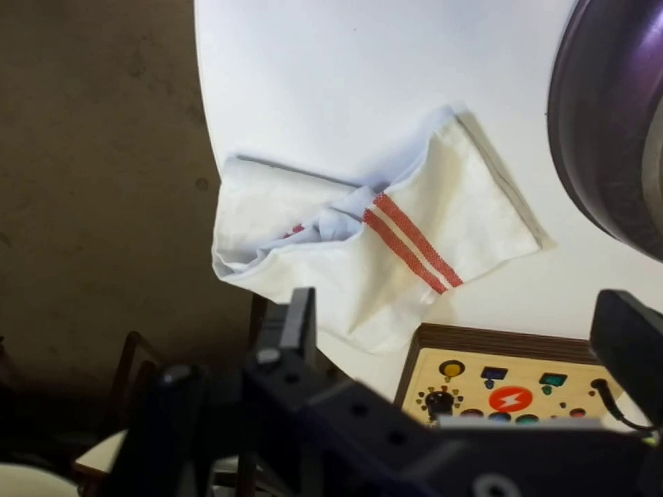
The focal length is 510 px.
Where along the depth axis is the spot at pixel (594, 137), counting from the camera? Answer in a sentence. The spot at pixel (594, 137) is at a depth of 27.5 cm.
what depth is the cloth at (398, 270) at
Answer in a sentence. The cloth at (398, 270) lies at roughly 37.8 cm from the camera.
In this picture, how far from the camera is the pan at (605, 138)? Answer in a sentence. The camera depth at the pan at (605, 138) is 27.0 cm.
What's the z-distance of the spot at pixel (143, 208) from the camera? Answer in a sentence. From the lens, the spot at pixel (143, 208) is about 130.2 cm away.
From where the camera stands, is the spot at pixel (628, 138) or the spot at pixel (372, 270) closer? Answer in a sentence. Out of the spot at pixel (628, 138) and the spot at pixel (372, 270), closest to the camera is the spot at pixel (628, 138).
What's the depth of the spot at pixel (536, 379) in this frame? Answer in a sentence. In this image, the depth of the spot at pixel (536, 379) is roughly 44.5 cm.
Calculate the distance from the spot at pixel (628, 138) to the pan at (605, 138). Answer in a sentence. Going straight from the spot at pixel (628, 138) to the pan at (605, 138) covers 1.2 cm.
If you measured from the camera, how much farther would the spot at pixel (603, 397) be than the spot at pixel (451, 30)? Answer in a sentence. Compared with the spot at pixel (451, 30), the spot at pixel (603, 397) is farther from the lens by 15.4 cm.
